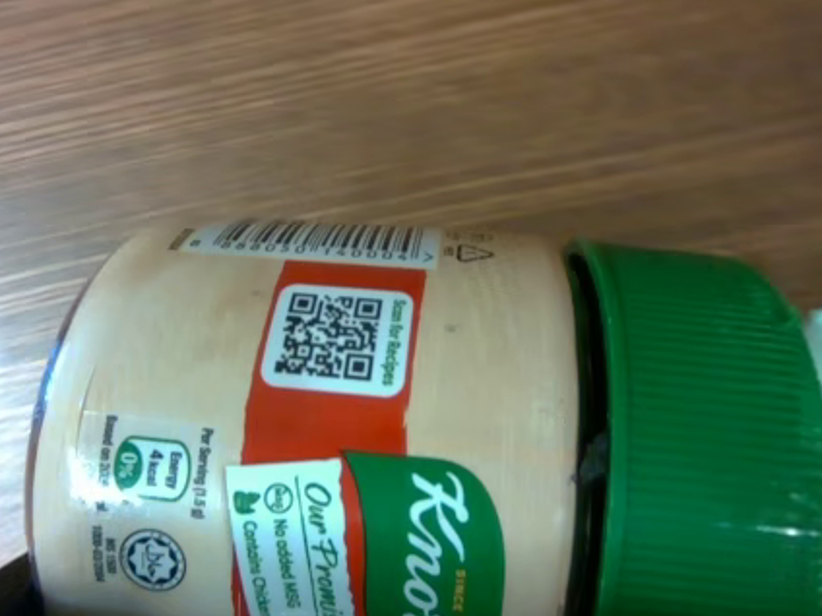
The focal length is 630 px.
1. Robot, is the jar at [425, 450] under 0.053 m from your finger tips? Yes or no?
Yes
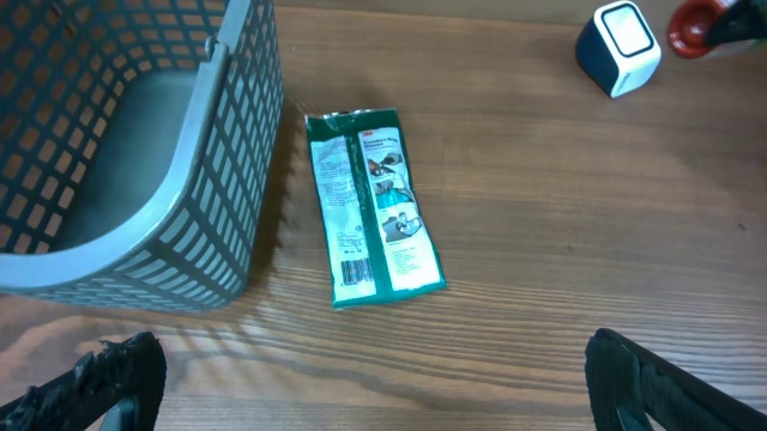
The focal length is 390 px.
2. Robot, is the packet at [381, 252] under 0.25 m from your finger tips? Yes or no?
No
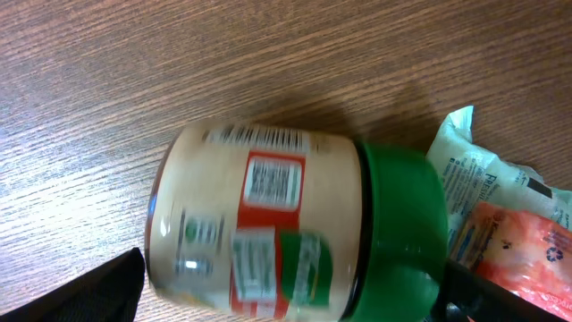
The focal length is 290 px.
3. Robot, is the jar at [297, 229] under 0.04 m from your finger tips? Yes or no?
Yes
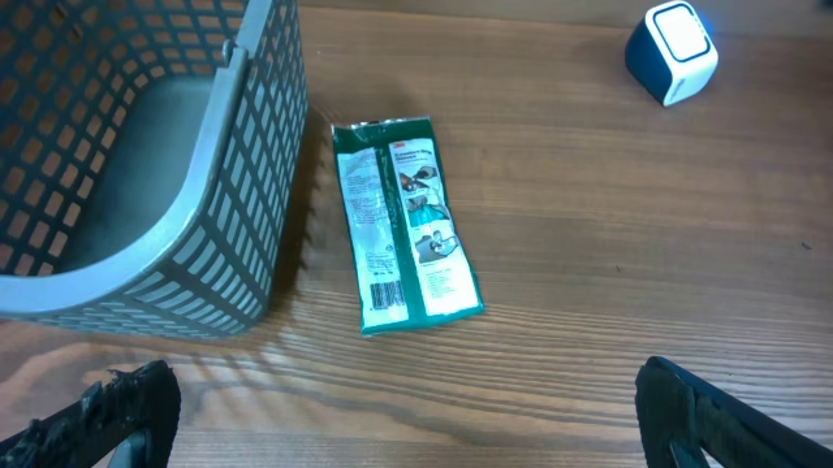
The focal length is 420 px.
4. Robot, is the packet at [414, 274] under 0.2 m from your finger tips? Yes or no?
No
